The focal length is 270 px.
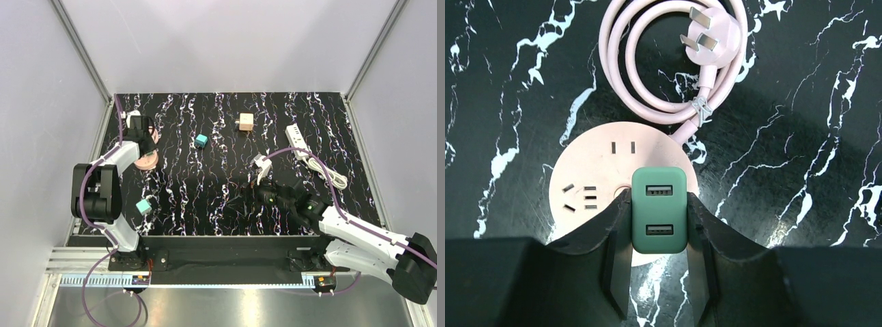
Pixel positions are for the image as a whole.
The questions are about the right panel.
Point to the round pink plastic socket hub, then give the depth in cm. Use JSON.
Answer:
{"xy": [589, 164], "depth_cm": 16.6}

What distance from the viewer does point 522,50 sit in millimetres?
190

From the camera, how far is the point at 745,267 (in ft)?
0.157

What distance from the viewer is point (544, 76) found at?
19.3 cm

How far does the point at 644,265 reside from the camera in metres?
0.215

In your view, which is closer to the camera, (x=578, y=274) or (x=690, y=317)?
(x=578, y=274)

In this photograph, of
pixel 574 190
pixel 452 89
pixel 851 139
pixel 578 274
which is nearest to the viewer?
pixel 578 274

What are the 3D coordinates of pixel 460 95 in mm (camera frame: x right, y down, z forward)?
(-147, -52, 191)

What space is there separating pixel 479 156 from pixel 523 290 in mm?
197

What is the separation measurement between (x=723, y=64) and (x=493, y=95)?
16.6 centimetres

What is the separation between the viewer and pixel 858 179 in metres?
0.219

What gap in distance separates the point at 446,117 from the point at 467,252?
8.36 inches

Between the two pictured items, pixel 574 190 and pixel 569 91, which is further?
pixel 569 91

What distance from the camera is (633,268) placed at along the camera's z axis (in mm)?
215

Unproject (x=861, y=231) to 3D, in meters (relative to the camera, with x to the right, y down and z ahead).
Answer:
(0.168, 0.056, 0.224)

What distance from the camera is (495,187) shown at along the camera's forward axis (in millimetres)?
200

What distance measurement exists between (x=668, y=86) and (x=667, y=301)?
6.84 inches

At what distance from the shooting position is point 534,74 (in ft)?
0.631

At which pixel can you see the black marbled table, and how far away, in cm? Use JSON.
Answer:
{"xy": [514, 102], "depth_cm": 19.4}
